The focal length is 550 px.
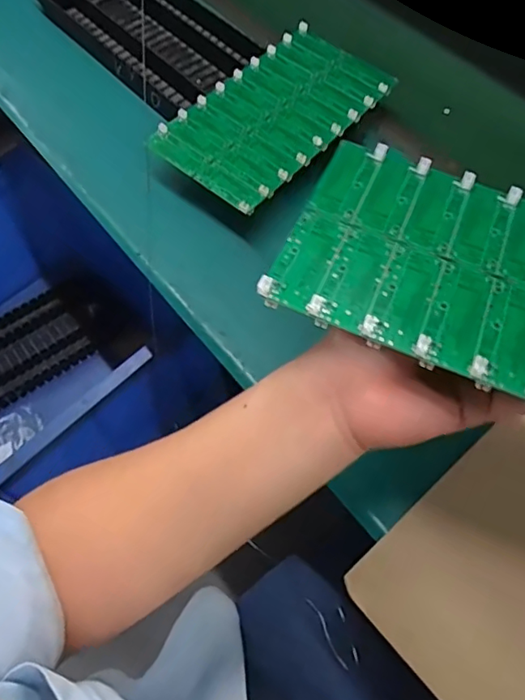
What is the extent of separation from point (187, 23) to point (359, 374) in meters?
0.570

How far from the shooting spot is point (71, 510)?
1.106 feet

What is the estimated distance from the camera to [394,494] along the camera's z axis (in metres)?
0.410

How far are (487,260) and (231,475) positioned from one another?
0.185 meters

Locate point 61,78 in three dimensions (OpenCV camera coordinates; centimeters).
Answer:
(-25.9, -35.1, 71.1)

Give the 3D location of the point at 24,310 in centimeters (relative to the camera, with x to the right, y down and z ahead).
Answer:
(-40.1, -6.6, 92.6)

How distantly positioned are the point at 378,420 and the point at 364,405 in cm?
1.2

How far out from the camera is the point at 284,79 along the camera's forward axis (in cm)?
57.6

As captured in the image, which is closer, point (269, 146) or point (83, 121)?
point (269, 146)

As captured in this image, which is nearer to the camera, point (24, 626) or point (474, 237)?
point (24, 626)

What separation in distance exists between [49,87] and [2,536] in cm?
59.4

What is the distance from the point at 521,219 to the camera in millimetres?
320

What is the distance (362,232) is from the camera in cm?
30.7

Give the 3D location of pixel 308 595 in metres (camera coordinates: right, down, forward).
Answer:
(0.044, 0.236, 0.528)

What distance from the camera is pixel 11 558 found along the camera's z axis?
283 millimetres

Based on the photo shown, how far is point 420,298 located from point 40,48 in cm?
69.5

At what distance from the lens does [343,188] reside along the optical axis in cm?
32.5

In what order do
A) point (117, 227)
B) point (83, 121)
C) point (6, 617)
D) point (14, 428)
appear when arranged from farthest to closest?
1. point (14, 428)
2. point (83, 121)
3. point (117, 227)
4. point (6, 617)

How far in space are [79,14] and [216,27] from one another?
0.561ft

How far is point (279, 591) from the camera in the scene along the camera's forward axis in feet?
1.764

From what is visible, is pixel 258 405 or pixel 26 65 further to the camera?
pixel 26 65

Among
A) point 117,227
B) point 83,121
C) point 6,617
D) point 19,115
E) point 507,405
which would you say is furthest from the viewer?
point 83,121

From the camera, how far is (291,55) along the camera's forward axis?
59.6 cm
